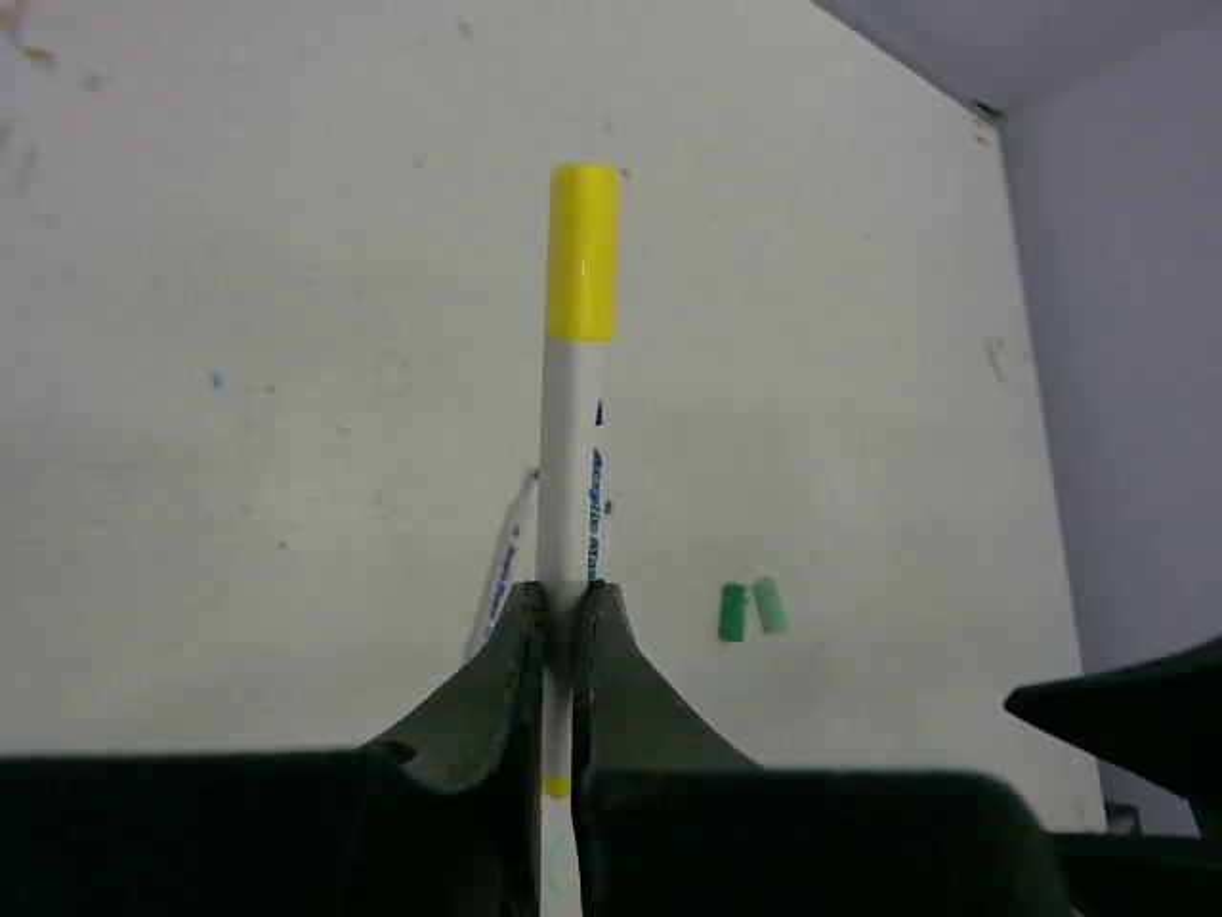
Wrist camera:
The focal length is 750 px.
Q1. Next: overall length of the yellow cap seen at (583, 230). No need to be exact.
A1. Looks like 0.03 metres.

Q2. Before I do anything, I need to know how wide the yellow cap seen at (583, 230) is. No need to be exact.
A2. Around 0.01 metres, I'd say.

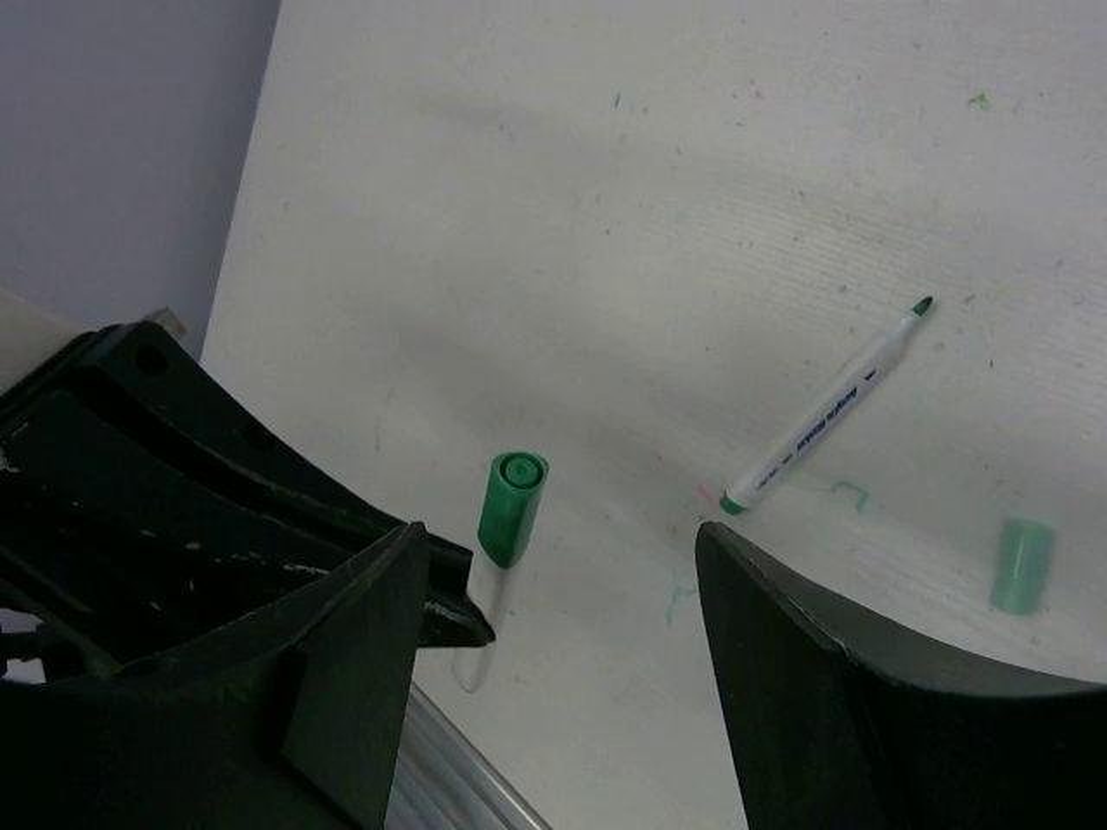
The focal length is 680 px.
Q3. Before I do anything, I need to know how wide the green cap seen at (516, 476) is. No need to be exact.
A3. Around 0.01 metres, I'd say.

